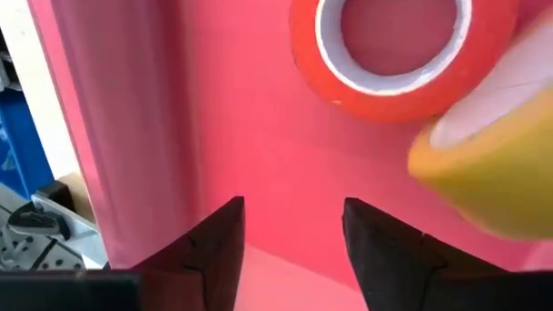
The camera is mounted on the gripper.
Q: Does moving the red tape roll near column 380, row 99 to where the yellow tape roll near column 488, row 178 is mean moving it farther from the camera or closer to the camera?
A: closer
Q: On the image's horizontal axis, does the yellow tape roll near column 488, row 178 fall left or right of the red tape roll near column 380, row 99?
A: right
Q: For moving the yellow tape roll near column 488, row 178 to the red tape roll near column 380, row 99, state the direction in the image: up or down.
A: up
